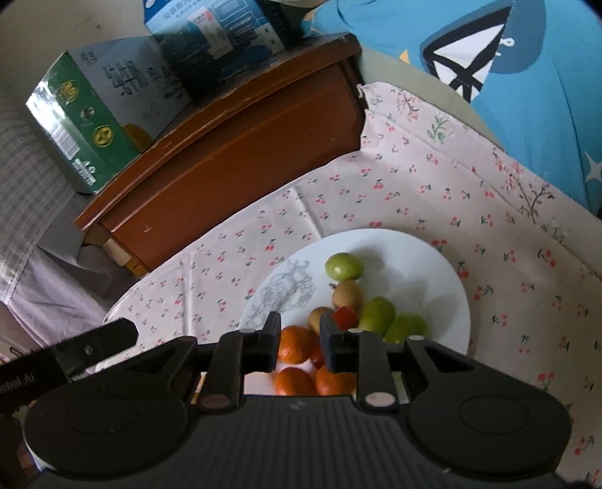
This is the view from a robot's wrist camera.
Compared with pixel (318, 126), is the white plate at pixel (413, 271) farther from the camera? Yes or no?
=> no
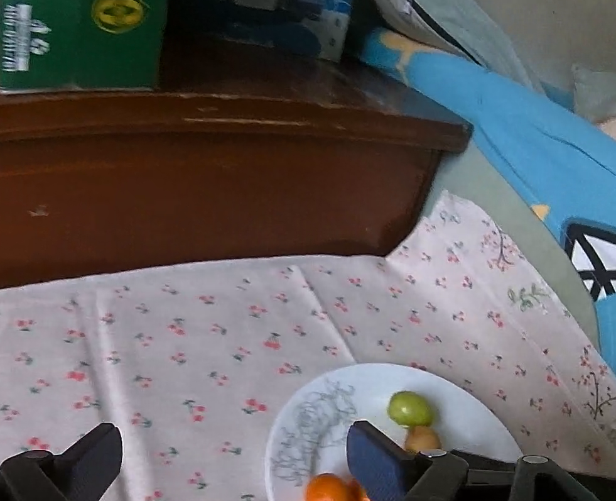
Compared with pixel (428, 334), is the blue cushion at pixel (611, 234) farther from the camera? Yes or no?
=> no
